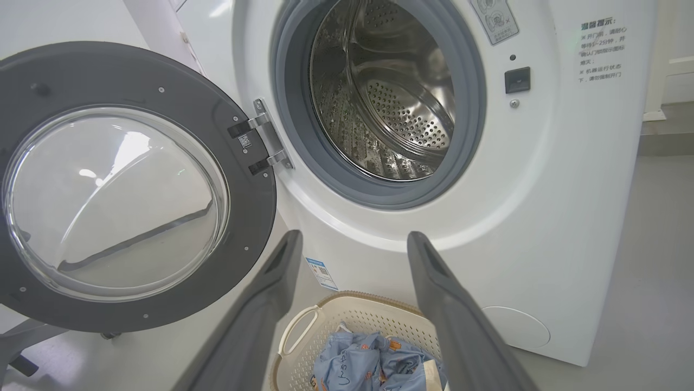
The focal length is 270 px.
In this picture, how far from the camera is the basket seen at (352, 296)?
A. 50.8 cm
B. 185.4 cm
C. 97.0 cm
A
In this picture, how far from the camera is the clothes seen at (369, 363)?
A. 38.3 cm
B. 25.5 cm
A
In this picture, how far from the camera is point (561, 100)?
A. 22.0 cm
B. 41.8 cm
A
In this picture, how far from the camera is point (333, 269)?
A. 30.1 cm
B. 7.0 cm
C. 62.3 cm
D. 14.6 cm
C
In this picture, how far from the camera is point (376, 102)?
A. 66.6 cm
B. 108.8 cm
A
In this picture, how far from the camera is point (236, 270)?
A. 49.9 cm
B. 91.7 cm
A
